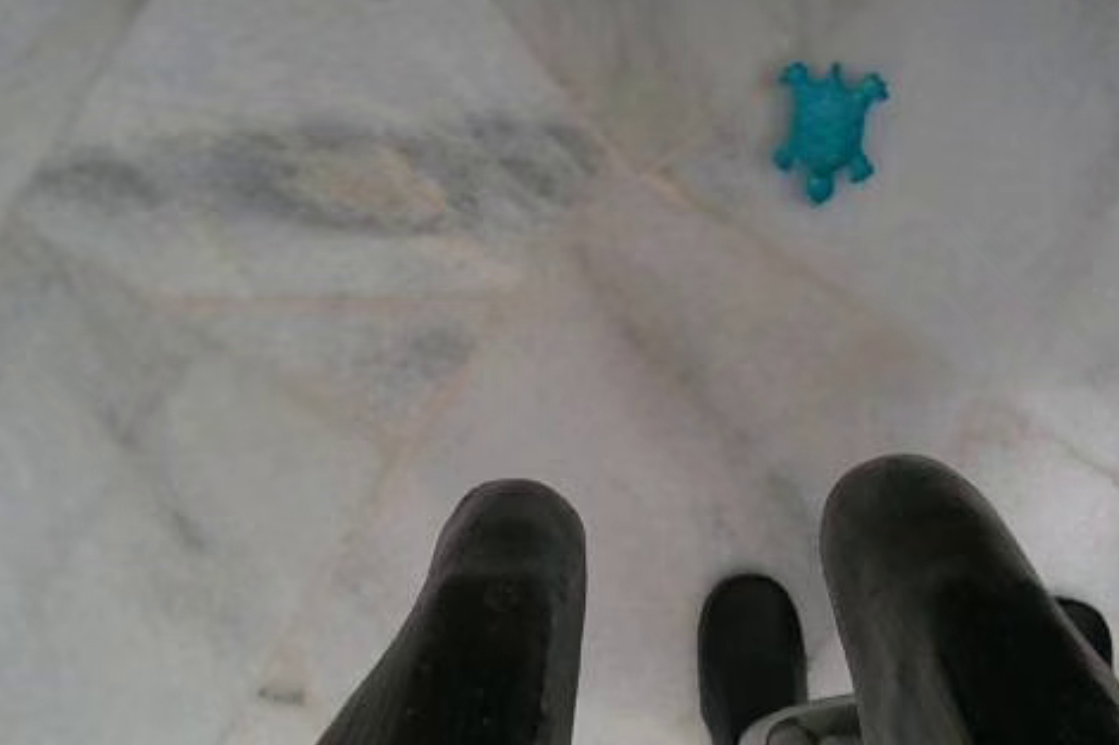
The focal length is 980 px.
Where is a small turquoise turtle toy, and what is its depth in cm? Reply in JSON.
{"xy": [827, 120], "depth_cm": 63.3}
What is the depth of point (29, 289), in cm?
65.2
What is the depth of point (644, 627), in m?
0.637
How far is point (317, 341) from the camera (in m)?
0.646
